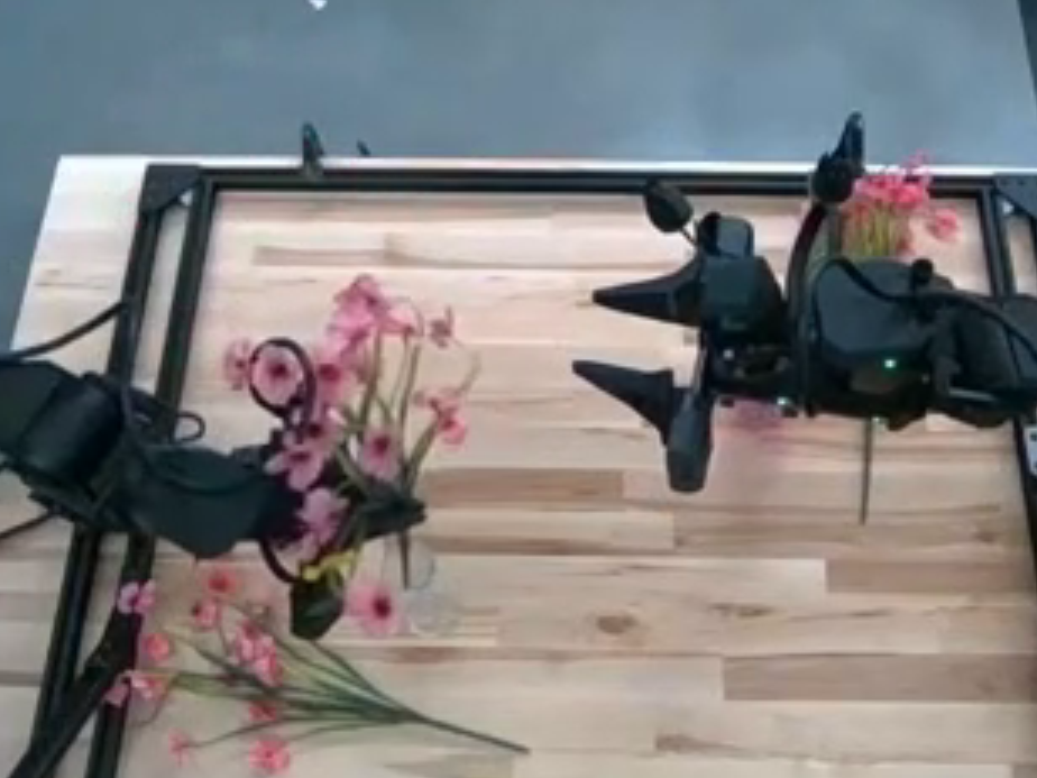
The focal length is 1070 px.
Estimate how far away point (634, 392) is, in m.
0.685
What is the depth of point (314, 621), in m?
0.687
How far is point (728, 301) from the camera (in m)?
0.615
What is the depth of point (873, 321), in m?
0.575
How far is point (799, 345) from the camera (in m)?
0.654
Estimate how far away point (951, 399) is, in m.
0.614
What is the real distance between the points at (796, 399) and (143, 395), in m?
0.409
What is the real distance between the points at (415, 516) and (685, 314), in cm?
24.6
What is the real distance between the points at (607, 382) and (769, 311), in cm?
11.6
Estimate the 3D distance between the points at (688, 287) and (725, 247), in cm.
3.5
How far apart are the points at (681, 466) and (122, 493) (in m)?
0.337
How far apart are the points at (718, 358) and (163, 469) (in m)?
0.323
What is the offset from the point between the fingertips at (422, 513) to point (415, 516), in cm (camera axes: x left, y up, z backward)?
0.3, -0.1, 1.2
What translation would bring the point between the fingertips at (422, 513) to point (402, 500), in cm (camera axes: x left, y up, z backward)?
1.3, 1.2, 1.3
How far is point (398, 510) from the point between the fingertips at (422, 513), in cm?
2.5
